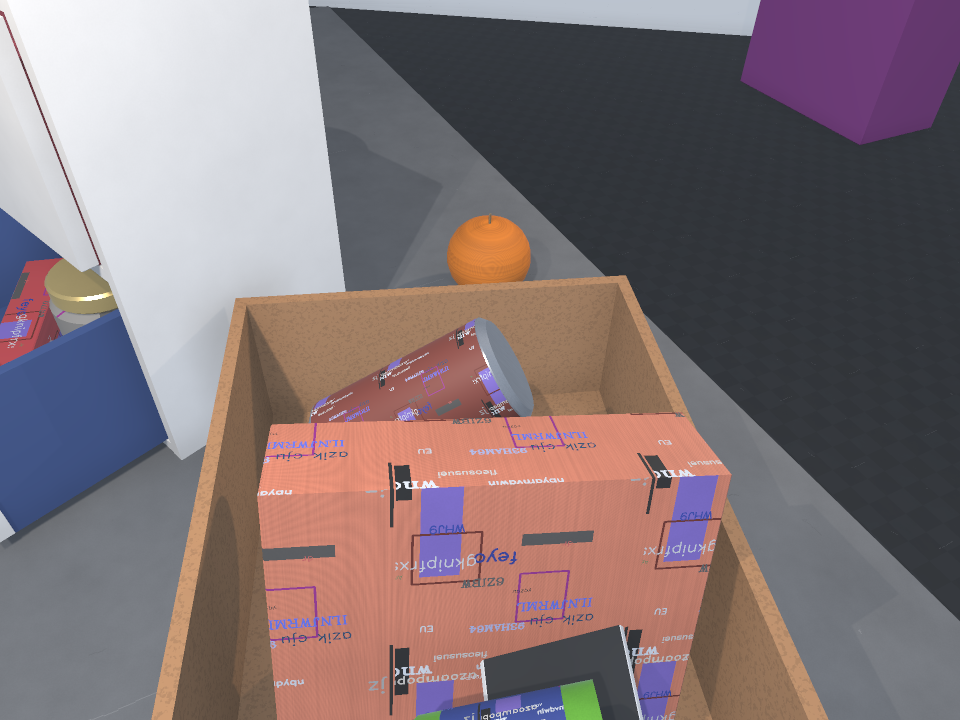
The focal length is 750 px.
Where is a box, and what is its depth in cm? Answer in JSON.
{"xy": [479, 553], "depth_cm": 35.7}
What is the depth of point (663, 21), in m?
3.217
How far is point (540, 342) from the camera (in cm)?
61.4
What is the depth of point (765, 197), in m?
2.171
